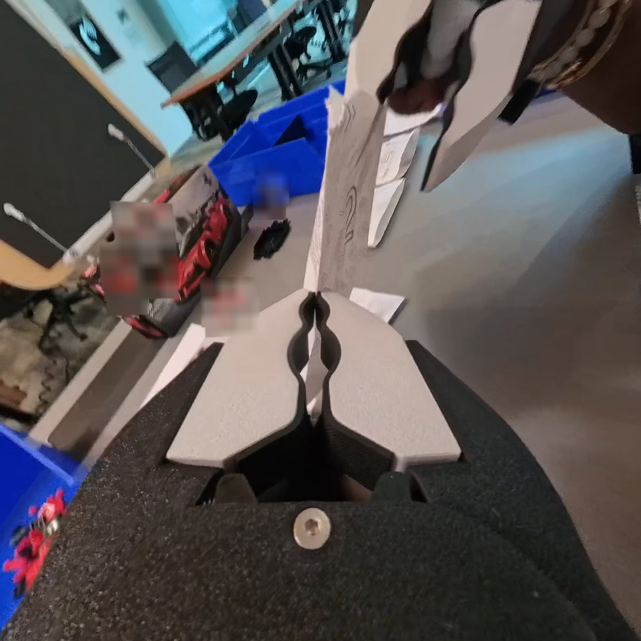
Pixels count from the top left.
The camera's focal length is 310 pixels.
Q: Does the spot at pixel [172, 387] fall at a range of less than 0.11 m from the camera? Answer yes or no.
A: Yes
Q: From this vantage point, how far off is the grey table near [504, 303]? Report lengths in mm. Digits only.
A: 295
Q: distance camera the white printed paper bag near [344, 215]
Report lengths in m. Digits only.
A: 0.130
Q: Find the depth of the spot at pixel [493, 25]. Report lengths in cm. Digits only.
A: 14.6
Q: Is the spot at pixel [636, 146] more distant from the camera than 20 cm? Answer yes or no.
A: Yes
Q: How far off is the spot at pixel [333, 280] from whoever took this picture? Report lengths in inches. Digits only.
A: 5.5
